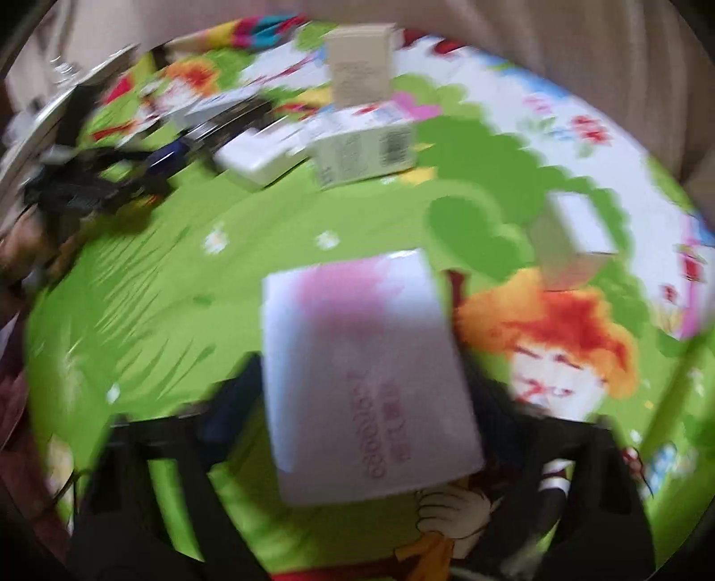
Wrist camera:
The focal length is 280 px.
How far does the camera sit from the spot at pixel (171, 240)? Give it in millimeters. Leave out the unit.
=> 175
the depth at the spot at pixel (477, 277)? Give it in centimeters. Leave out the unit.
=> 14.7
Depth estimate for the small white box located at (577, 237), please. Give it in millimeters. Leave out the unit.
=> 110
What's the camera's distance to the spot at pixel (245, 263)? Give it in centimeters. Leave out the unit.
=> 15.9
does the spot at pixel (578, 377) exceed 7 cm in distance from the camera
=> Yes.
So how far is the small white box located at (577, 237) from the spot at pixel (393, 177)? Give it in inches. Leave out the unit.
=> 5.2
